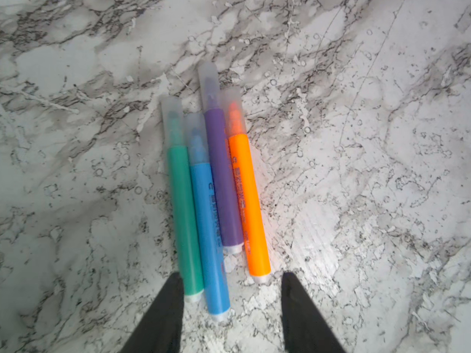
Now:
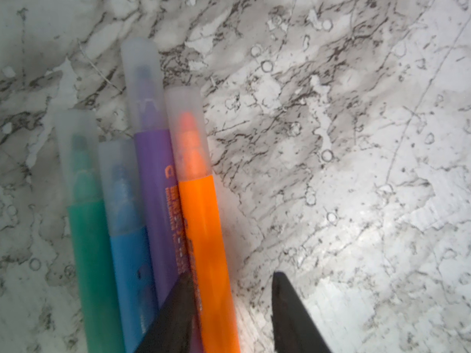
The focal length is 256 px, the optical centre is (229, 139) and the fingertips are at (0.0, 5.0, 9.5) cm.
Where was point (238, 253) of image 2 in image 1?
[261, 184]
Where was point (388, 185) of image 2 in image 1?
[340, 146]
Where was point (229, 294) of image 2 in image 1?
[259, 202]
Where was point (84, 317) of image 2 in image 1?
[172, 219]
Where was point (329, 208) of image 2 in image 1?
[310, 159]
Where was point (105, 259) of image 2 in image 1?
[188, 179]
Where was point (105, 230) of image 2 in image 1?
[188, 162]
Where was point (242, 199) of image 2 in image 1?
[262, 152]
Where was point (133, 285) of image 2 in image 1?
[207, 192]
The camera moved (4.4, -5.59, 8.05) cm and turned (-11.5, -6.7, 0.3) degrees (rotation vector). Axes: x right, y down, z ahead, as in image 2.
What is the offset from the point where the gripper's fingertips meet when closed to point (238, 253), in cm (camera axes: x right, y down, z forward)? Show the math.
In image 1: (261, 184)
Lens distortion: small
Corrected for the turn = (261, 184) rotated by (11.5, 6.7, -0.3) degrees = (291, 132)
Shift in y = 132 − 253 = -121 px
Pixels from centre = 132 − 139 = -7 px
Depth = (focal length × move down − pixels from centre × move ahead) / shift = (256 × (-5.59) − (-7) × 8.05) / (-121) = (-1431.04 − (-56.35)) / (-121) = -1374.69 / (-121) = 11.4 cm
Right of the camera ≈ 0.4 cm
Down from the camera ≈ 4.7 cm
From the fingertips = (right, down, depth) − fingertips = (0.4, 4.7, 11.4) − (0.0, 5.0, 9.5) = (0.4, -0.3, 1.9) cm
Between the fingers? no
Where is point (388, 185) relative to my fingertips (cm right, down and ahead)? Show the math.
In image 1: (340, 146)
Lens distortion: small
Corrected for the turn = (340, 146) rotated by (11.5, 6.7, -0.3) degrees = (380, 92)
Shift in y = 92 − 185 = -93 px
Pixels from centre = 92 − 139 = -47 px
Depth = (focal length × move down − pixels from centre × move ahead) / shift = (256 × (-5.59) − (-47) × 8.05) / (-93) = (-1431.04 − (-378.35)) / (-93) = -1052.69 / (-93) = 11.3 cm
Right of the camera = (x − centre x) × depth / focal length = (388 − 229) × 11.3 / 256 = 7.0 cm
Down from the camera = (y − centre y) × depth / focal length = (185 − 139) × 11.3 / 256 = 2.0 cm
From the fingertips = (right, down, depth) − fingertips = (7.0, 2.0, 11.3) − (0.0, 5.0, 9.5) = (7.0, -3.0, 1.8) cm
Between the fingers? no
